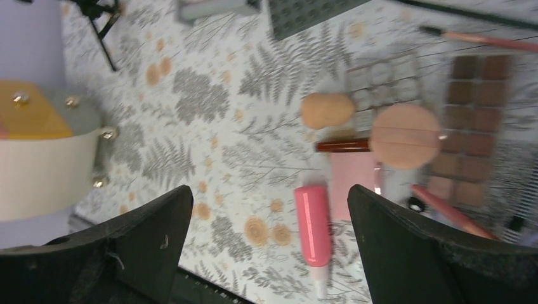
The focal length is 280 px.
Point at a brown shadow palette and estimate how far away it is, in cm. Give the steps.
Pixel: (460, 168)
Endpoints: (453, 204), (484, 54)
Apparent size = √((484 − 453)² + (204 − 54)²) = 153 px
Physical size ≈ 12.8 cm
Depth = focal length × physical size / apparent size = 280 × 12.8 / 153 = 23.4 cm
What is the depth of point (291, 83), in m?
0.327
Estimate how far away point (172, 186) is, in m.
0.479
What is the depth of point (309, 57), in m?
0.311
